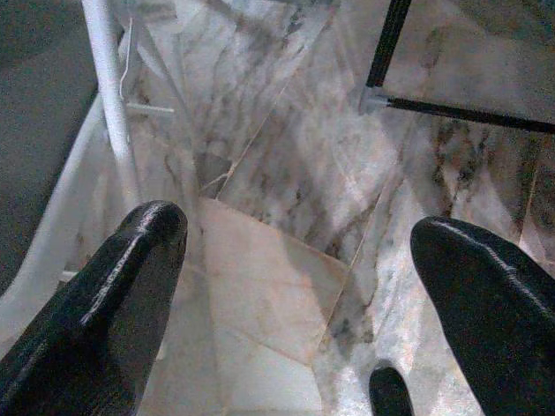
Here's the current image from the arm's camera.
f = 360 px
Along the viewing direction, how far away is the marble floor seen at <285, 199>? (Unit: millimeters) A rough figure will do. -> 748
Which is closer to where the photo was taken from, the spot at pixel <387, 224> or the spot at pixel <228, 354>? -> spot at pixel <228, 354>
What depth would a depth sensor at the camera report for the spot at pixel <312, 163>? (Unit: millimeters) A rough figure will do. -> 782
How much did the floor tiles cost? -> Can't tell from the photo.
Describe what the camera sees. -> The camera looks down at a tiled floor with marble-like veining in grey, brown and cream. Two dark gripper fingers reach in from the lower corners. There is a pale tubular frame beside a grey surface on the left, and dark edging that meets at a corner in the upper right.
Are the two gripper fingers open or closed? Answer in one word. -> Open
